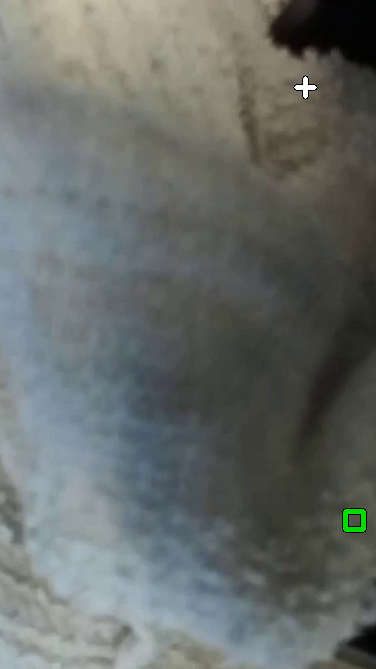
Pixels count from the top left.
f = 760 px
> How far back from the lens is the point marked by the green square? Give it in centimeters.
Seen from the camera, the point marked by the green square lies at a depth of 9.9 cm.
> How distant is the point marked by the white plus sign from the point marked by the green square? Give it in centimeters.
The distance from the point marked by the green square to the point marked by the white plus sign is 6.8 cm.
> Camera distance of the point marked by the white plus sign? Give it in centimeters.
In this image, the depth of the point marked by the white plus sign is roughly 12.4 cm.
